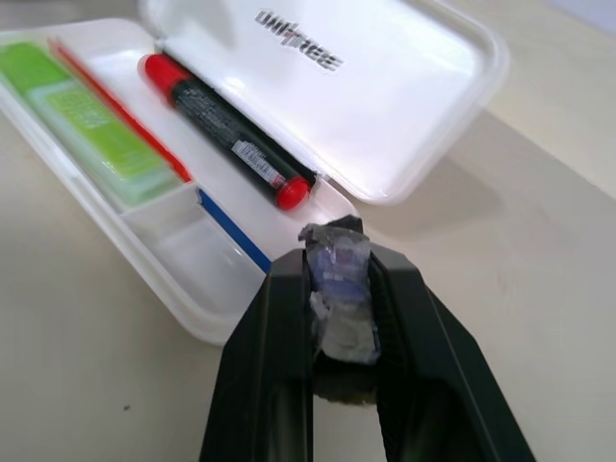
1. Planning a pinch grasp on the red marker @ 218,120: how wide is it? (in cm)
2.0
